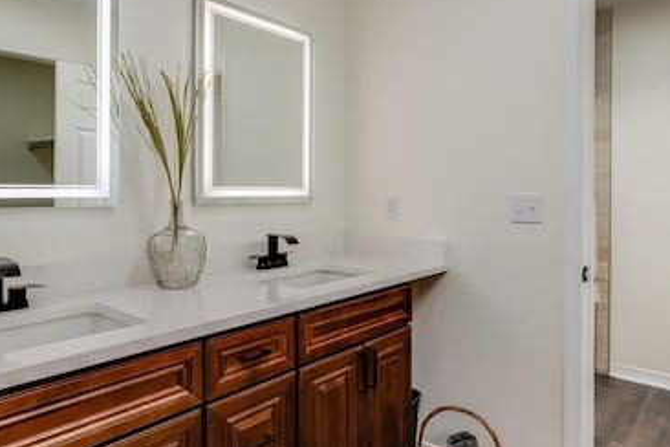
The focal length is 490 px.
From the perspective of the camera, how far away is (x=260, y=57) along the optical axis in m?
2.07

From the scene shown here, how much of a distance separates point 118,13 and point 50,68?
283 mm

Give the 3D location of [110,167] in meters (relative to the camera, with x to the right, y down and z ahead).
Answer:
(-0.71, -0.19, 1.63)

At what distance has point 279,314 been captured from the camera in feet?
4.64

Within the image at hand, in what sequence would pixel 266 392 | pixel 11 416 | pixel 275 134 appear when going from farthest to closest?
pixel 275 134
pixel 266 392
pixel 11 416

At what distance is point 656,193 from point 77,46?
3.03 metres

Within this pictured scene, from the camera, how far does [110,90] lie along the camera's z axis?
63.7 inches

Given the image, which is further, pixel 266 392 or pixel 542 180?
pixel 542 180

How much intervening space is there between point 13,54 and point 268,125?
0.94 metres

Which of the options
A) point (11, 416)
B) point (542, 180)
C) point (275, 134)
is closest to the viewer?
point (11, 416)

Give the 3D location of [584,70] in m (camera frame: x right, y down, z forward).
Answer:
(0.92, -0.56, 1.69)

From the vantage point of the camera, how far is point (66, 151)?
1.56 meters

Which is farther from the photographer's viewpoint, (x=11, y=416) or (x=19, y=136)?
(x=19, y=136)

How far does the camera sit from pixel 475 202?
6.54 ft

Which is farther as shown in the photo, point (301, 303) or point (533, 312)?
point (533, 312)

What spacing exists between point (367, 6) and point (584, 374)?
1884 millimetres

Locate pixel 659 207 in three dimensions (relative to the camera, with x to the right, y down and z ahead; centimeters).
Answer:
(196, -10, 280)

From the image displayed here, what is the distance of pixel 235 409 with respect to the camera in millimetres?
1338

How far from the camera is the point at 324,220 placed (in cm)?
241

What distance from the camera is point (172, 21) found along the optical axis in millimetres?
1769

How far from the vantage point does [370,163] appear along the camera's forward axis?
2368 millimetres

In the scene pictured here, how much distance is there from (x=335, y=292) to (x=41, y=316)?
801mm

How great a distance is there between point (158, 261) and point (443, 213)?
114cm
